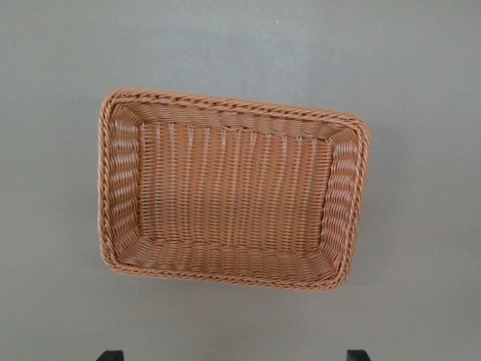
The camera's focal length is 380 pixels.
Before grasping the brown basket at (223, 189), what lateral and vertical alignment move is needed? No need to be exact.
43 millimeters to the left / 66 millimeters up
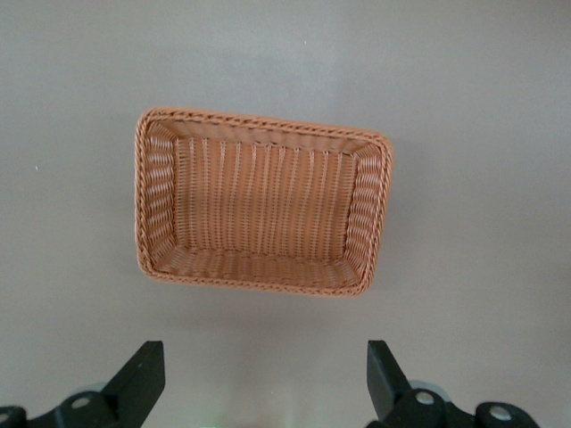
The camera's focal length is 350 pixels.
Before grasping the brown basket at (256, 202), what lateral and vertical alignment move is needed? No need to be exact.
39 millimeters to the left / 53 millimeters up
